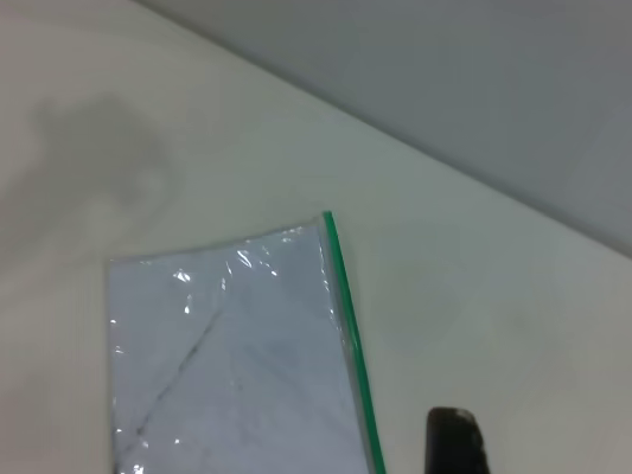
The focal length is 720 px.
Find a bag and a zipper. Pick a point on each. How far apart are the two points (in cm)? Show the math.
Bag: at (232, 384), depth ~ 66.8 cm
Zipper: at (357, 372), depth ~ 67.7 cm
Difference in the image plane ~ 11.6 cm
Depth difference = 67.7 - 66.8 = 0.9 cm
Straight-line distance = sqrt(difference in the image plane**2 + depth difference**2) = sqrt(11.6**2 + 0.9**2) = 11.6 cm
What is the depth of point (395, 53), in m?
0.703
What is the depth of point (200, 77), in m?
0.855
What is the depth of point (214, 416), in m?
0.652
